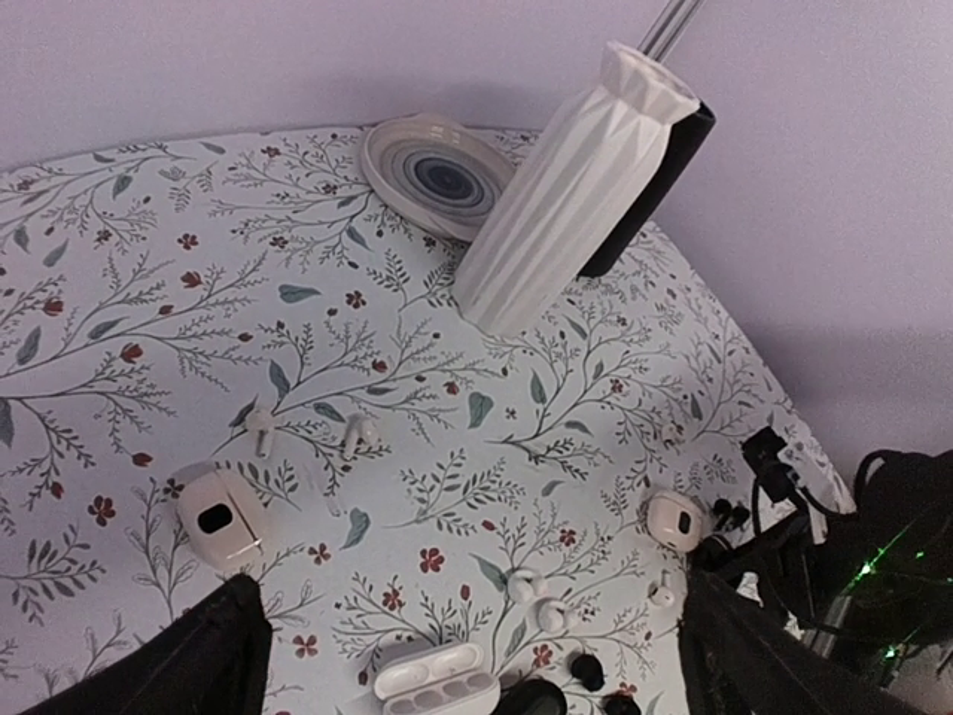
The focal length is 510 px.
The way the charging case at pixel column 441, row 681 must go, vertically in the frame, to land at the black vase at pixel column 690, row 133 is up.
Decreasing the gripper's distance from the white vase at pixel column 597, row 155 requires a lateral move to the right.
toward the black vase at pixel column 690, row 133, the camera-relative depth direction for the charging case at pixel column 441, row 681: farther
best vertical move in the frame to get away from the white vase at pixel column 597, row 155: down
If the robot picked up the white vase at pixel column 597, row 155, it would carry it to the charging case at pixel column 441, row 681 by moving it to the left in the frame.
